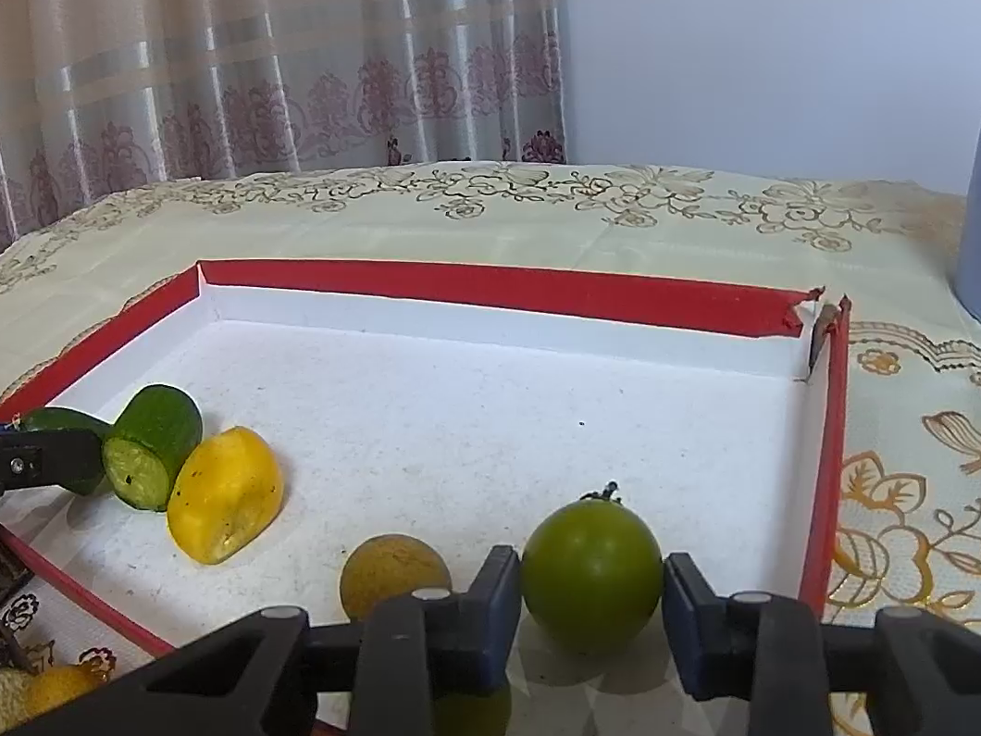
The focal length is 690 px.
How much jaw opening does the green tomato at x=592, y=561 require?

1.2 inches

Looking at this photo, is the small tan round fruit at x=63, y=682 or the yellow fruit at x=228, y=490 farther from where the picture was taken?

the yellow fruit

